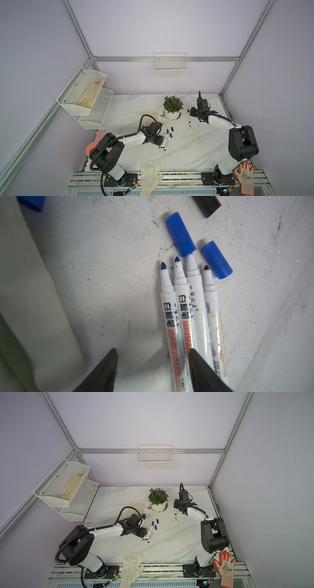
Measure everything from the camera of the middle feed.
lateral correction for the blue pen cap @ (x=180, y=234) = right
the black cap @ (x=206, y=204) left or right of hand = right
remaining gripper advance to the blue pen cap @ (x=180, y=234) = 0.04 m
